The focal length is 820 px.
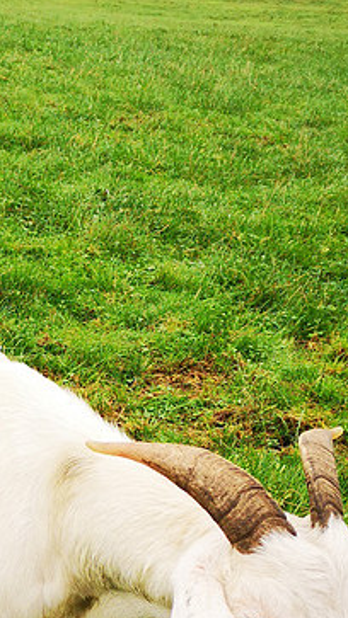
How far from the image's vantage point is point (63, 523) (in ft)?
8.14

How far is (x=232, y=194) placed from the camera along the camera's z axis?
32.6 feet

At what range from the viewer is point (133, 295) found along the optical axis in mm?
7167

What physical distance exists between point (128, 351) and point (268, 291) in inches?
73.5

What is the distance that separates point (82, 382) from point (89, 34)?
15.4m

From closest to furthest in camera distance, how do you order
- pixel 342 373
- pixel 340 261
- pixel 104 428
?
1. pixel 104 428
2. pixel 342 373
3. pixel 340 261

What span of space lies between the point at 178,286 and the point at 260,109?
307 inches

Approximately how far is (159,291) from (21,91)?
21.4ft

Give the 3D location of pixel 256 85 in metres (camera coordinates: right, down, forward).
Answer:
(1.48, -4.01, 16.32)

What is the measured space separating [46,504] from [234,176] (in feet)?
28.4

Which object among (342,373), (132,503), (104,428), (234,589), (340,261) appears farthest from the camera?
(340,261)

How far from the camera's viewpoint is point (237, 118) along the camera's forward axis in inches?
544

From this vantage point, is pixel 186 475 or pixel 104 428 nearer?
pixel 186 475

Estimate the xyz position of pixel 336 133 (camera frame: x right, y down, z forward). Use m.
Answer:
(2.52, -2.66, 13.81)

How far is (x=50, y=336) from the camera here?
20.6 feet

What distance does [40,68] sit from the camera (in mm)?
14664

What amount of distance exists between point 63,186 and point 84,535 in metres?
7.18

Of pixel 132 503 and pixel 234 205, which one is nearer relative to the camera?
pixel 132 503

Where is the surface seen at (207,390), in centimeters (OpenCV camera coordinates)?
(24, 60, 596)

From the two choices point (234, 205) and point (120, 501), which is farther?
point (234, 205)

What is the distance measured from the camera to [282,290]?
764cm

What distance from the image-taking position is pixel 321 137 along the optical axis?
1339cm

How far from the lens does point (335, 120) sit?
14.7 metres
